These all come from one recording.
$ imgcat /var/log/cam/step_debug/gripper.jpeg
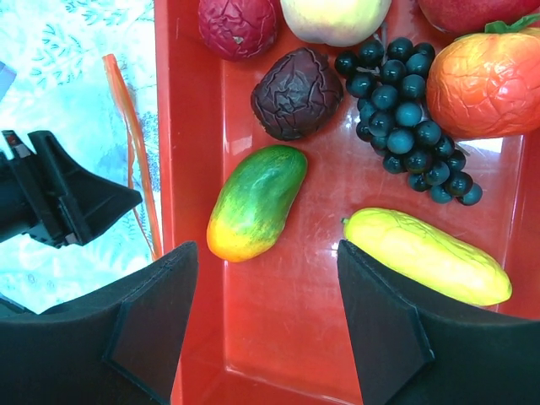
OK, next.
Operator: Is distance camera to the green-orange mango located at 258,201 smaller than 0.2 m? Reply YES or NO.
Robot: NO
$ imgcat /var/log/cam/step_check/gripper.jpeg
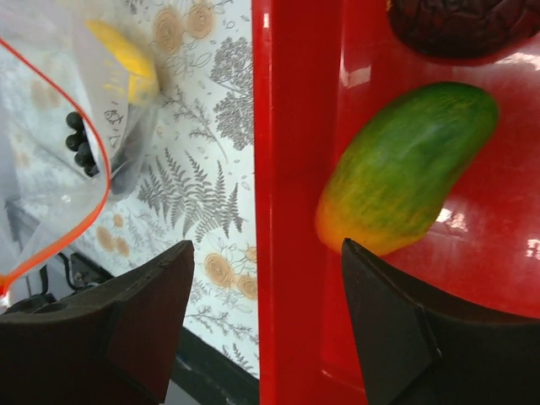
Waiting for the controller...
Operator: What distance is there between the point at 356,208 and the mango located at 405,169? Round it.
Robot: Best guess: 0.03 m.
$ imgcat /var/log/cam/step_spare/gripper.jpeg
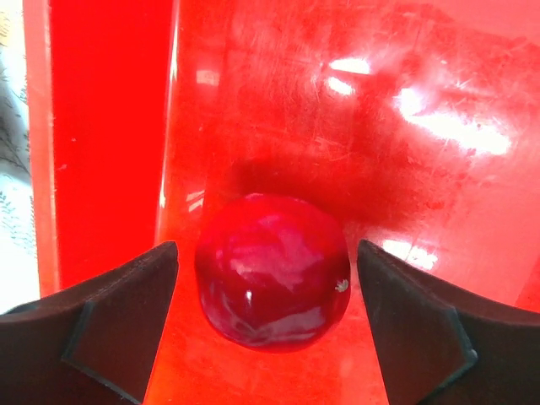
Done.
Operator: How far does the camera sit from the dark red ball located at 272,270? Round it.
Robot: Roughly 0.13 m.
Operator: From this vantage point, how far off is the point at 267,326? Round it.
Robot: About 0.14 m.
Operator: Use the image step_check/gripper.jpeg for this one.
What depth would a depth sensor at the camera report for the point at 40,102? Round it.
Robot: 0.46 m or so.
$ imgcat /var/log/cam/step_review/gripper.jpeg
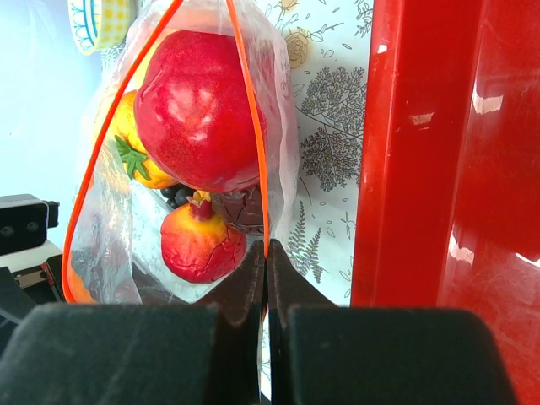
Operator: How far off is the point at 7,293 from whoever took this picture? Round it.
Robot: The camera is 0.22 m from the point at 7,293.
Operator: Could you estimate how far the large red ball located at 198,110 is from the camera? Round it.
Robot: It's about 0.14 m away.
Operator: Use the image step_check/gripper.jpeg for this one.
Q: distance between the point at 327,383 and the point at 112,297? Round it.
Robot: Straight line: 0.27 m.
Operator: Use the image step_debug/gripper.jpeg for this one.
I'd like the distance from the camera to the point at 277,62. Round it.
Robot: Approximately 0.24 m.
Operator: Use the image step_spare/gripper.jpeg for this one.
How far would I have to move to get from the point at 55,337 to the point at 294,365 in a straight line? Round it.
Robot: It's about 0.19 m.
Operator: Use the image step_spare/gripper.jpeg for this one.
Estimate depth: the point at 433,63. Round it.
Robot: Close to 0.15 m.
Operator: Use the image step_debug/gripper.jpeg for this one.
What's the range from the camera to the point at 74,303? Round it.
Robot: Depth: 0.08 m.
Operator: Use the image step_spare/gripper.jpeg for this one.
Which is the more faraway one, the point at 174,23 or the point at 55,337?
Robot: The point at 174,23, by depth.
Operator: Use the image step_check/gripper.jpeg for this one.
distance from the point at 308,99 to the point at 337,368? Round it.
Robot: About 0.24 m, straight-line.
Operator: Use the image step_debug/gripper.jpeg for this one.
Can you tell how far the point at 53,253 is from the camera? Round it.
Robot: About 0.47 m.
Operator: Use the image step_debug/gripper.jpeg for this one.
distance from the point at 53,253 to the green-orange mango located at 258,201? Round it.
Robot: About 0.37 m.
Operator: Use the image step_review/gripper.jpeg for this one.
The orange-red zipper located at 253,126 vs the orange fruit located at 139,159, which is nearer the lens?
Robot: The orange-red zipper, by the look of it.
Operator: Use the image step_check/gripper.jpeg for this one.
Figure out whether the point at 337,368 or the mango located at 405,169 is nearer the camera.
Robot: The mango located at 405,169 is closer to the camera.
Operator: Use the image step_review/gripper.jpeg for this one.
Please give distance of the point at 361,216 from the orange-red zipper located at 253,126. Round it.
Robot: About 0.06 m apart.
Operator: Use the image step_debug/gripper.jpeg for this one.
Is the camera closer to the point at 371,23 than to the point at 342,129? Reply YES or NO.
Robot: YES
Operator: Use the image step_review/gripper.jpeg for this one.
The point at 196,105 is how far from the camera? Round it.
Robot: The point at 196,105 sits about 0.14 m away.
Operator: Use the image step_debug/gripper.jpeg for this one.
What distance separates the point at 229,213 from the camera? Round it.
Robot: 0.28 m or so.
